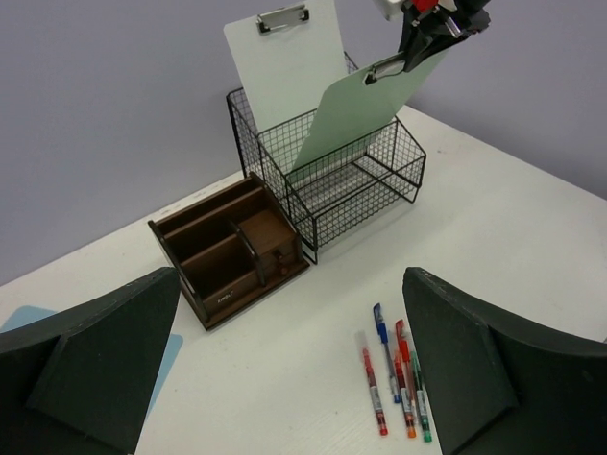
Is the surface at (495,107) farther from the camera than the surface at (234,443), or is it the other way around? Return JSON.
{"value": "surface at (495,107)"}

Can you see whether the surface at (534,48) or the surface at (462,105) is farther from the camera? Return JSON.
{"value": "surface at (462,105)"}

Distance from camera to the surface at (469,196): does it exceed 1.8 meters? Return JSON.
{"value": false}

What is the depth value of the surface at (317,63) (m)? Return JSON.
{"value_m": 0.678}

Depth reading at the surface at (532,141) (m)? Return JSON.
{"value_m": 0.820}

